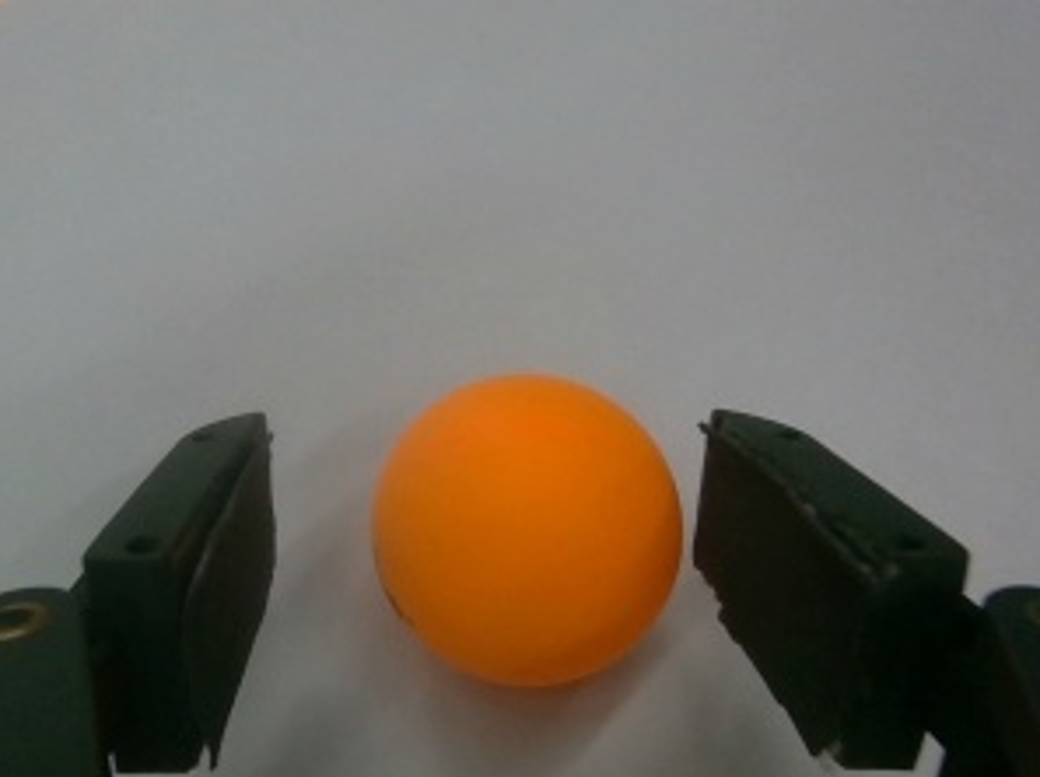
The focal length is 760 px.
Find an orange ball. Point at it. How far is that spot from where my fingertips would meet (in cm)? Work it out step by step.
Where the fingertips would meet: at (478, 470), depth ≈ 11.4 cm
Orange ball: at (530, 509), depth ≈ 8.5 cm
Ahead = object depth - fingertip depth = 8.5 - 11.4 = -2.9 cm
Right of the fingertips ≈ 0.4 cm
Down from the fingertips ≈ 0.3 cm
Distance = √(ahead² + right² + down²) = √((-2.9)² + 0.4² + 0.3²) = 2.9 cm
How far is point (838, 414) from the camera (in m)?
0.140
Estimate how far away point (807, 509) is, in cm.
7.3
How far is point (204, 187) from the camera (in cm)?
16.7
